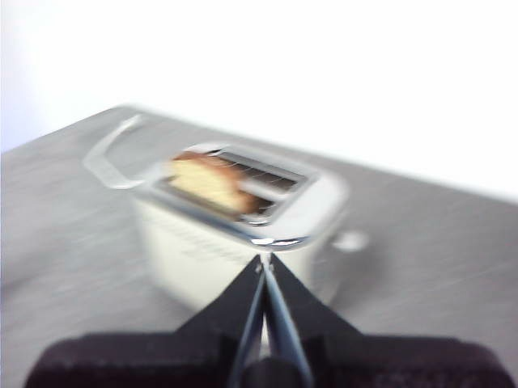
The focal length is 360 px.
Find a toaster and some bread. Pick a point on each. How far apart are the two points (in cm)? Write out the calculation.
Toaster: pixel (198, 246), depth ≈ 42.0 cm
Bread: pixel (209, 178), depth ≈ 40.0 cm
Offset in the image plane ≈ 7.9 cm
Depth offset = 42.0 - 40.0 = 2.0 cm
Total distance = √(offset in the image plane² + depth offset²) = √(7.9² + 2.0²) = 8.1 cm
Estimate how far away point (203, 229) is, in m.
0.397
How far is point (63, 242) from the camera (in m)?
0.640
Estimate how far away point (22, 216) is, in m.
0.707
